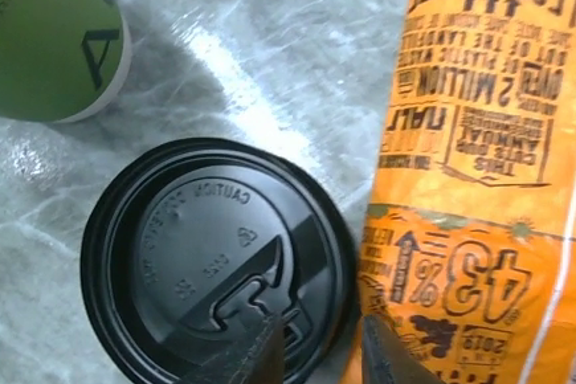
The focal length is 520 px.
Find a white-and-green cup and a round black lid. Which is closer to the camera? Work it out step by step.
White-and-green cup: at (16, 31), depth ≈ 13.6 cm
Round black lid: at (213, 237), depth ≈ 18.5 cm
Comparison: 13.6 < 18.5
Closer to the camera: white-and-green cup
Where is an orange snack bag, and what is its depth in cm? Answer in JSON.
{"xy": [558, 257], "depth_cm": 16.9}
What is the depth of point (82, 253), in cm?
18.1
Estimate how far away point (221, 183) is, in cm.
18.1
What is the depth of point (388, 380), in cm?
9.4
